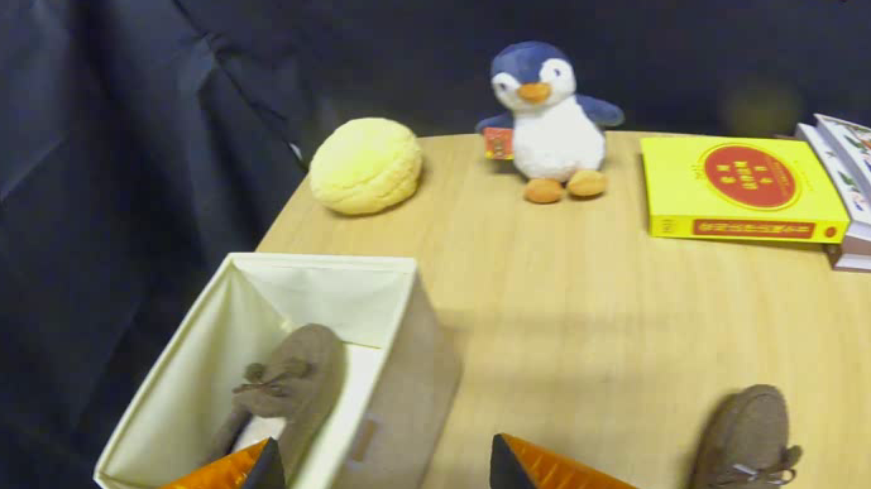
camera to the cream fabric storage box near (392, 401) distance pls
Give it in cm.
24.5 centimetres
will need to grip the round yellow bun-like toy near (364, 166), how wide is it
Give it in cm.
15.2 centimetres
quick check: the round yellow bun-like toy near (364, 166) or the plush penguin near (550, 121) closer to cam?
the plush penguin
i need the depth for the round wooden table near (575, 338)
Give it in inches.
14.5 inches
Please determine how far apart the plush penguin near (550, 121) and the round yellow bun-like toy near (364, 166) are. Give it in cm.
24.2 centimetres
